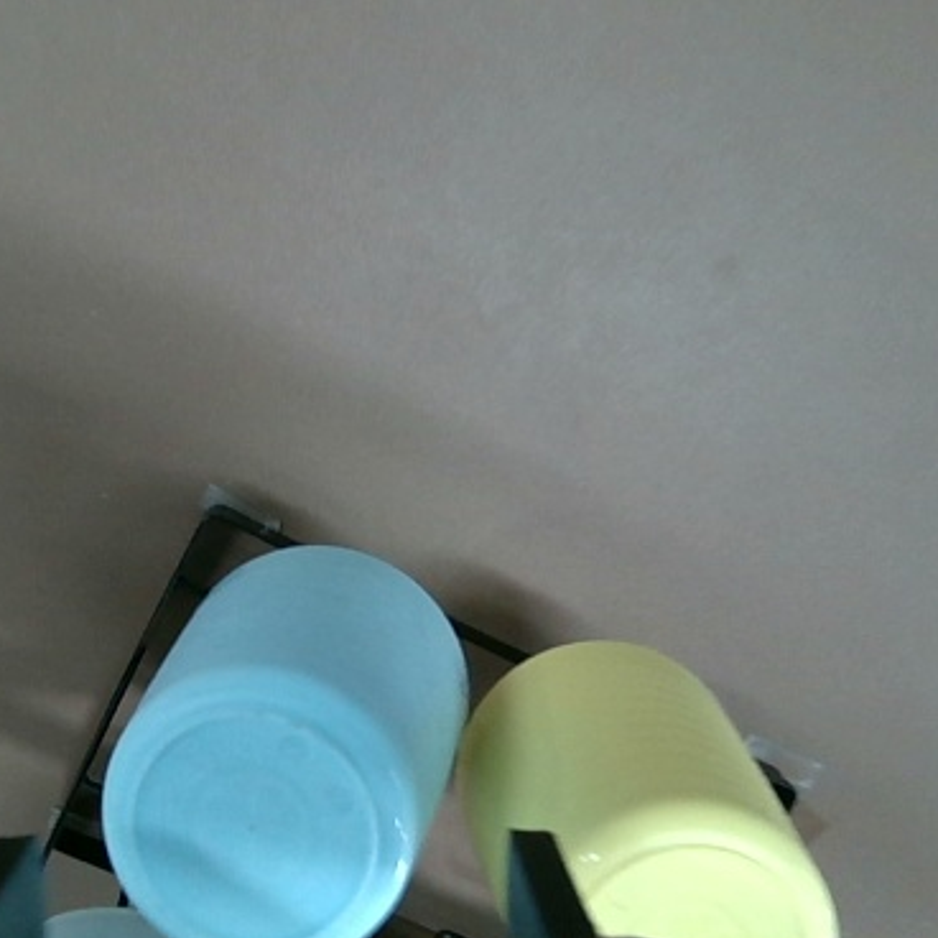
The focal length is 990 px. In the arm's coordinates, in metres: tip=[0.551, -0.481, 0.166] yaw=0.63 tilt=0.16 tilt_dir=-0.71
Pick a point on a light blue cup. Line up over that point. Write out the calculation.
Light blue cup: pixel (276, 771)
Where the gripper would land: (279, 817)
Error right in the picture ≈ -0.001 m
Error up in the picture ≈ 0.009 m
Picture right, in the arm's axes = (cos(yaw), sin(yaw)) = (cos(0.63), sin(0.63)) = (0.808, 0.589)
Picture up, in the arm's axes = (-sin(yaw), cos(yaw)) = (-0.589, 0.808)
Move = error right × picture right + error up × picture up = -0.001 × (0.808, 0.589) + 0.009 × (-0.589, 0.808) = (-0.006, 0.007) m
Target = tip + move = (0.551, -0.481) + (-0.006, 0.007) = (0.545, -0.474) m
Distance to move = √((-0.006)² + 0.007²) = 0.009 m
Lined up already (within 0.02 m)? 0.009 < 0.02, so yes
